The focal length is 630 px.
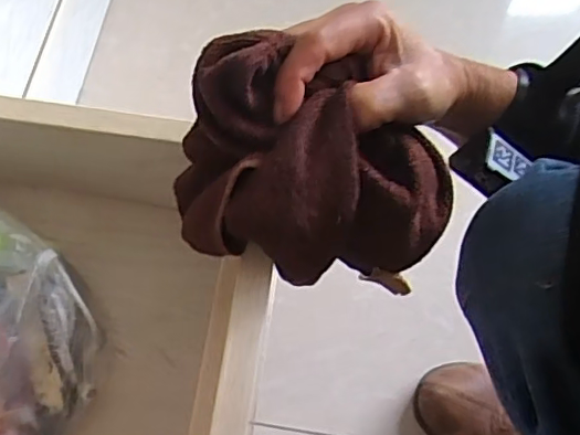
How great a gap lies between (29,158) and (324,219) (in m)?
0.269

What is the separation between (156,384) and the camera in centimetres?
46.5

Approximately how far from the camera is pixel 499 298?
0.285 m

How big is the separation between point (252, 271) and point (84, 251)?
218 millimetres

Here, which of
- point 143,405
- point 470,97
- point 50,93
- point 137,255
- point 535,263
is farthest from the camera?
point 50,93

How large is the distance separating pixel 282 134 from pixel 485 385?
0.392 m

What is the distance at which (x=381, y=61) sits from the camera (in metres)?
0.344

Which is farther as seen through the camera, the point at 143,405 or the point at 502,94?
the point at 143,405

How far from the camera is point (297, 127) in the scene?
0.319 m

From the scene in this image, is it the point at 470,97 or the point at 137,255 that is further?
the point at 137,255

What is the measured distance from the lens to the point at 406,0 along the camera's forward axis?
82.2 cm

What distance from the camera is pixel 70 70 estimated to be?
774 millimetres

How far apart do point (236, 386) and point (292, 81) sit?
0.524 ft

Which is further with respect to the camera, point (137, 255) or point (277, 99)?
point (137, 255)

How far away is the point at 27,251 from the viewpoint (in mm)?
429

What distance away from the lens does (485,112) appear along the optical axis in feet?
1.286

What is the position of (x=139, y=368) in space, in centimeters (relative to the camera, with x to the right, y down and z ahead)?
(-11.3, 11.4, 47.0)

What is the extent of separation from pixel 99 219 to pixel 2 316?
14.3 cm

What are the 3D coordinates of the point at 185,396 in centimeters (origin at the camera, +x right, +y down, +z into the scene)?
(-7.7, 13.2, 46.1)

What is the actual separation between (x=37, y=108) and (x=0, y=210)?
0.082 m

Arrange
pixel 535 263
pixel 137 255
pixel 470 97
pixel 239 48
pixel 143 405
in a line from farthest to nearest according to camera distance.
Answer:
pixel 137 255, pixel 143 405, pixel 470 97, pixel 239 48, pixel 535 263

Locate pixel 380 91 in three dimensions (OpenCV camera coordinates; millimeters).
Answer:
(46, -65, 323)

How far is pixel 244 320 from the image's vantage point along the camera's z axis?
1.100 ft
